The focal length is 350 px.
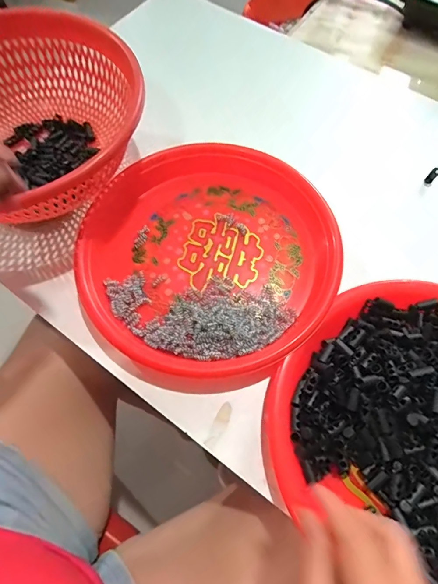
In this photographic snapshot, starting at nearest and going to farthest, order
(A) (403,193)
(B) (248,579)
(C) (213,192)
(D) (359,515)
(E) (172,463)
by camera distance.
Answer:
(D) (359,515) < (B) (248,579) < (C) (213,192) < (A) (403,193) < (E) (172,463)

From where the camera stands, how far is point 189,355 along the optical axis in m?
0.323

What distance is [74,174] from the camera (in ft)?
0.947

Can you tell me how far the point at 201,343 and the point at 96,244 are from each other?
0.484ft

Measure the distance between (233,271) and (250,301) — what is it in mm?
38

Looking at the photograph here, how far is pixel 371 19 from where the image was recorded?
57.2 cm

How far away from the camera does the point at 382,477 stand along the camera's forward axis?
0.279m

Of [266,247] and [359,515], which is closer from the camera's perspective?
[359,515]

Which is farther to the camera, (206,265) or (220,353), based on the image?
(206,265)

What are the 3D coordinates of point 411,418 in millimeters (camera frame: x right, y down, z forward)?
(149, 98, 272)

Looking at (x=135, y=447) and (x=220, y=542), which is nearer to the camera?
(x=220, y=542)

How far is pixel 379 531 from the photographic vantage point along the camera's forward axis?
0.194 metres

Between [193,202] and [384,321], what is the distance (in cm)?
23.2

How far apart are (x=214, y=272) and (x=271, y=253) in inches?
2.48

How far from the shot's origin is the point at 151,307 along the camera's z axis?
34.5 cm

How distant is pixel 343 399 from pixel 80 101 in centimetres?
44.9

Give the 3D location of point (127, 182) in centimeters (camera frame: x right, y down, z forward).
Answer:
(-10.0, -12.0, 38.4)

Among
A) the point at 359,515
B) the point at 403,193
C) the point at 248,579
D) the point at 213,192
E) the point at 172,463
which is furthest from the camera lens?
the point at 172,463

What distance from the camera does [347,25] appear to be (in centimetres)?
56.5

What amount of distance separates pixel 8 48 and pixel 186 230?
0.300 meters

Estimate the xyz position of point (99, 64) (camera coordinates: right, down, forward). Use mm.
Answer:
(-134, -256, 394)

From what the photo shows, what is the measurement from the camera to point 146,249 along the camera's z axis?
1.211 ft

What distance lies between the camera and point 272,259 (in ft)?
1.194
